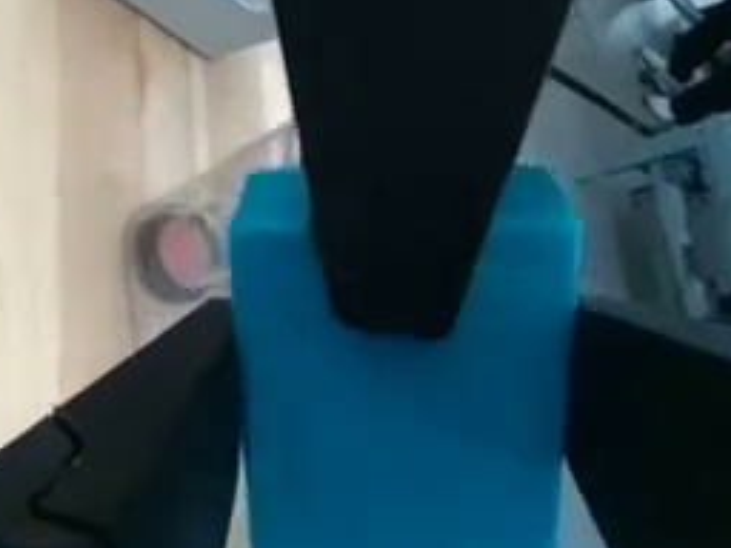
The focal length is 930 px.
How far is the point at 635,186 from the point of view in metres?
3.647

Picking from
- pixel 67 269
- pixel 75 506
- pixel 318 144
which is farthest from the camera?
pixel 67 269

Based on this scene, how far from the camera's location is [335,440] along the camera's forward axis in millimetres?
100

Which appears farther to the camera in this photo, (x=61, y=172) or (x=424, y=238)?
(x=61, y=172)

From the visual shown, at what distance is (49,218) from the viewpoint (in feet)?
1.257

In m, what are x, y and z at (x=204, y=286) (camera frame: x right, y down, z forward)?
(-0.074, 0.005, 0.425)

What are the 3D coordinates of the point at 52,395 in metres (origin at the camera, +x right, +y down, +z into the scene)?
(-0.123, 0.047, 0.365)

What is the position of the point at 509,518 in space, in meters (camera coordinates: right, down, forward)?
(0.016, 0.027, 0.106)

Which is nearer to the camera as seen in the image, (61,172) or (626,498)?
(626,498)

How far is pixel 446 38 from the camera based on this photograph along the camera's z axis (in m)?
0.079

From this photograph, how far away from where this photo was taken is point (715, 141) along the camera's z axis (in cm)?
304.9

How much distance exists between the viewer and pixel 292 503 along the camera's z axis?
0.103 metres

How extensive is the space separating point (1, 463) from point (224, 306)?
38 mm

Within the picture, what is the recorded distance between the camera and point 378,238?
0.088m

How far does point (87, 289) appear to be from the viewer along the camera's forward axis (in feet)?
1.282

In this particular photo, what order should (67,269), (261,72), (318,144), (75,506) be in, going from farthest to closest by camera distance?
(261,72) > (67,269) > (318,144) > (75,506)

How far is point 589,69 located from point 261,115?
344.8 centimetres

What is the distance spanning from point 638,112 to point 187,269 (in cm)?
399.2

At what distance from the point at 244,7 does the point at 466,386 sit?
38.2cm

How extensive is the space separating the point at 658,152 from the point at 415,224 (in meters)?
3.291

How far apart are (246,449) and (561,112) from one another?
3400 mm

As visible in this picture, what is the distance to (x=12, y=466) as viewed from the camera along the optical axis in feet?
0.216

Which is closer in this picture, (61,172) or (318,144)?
(318,144)
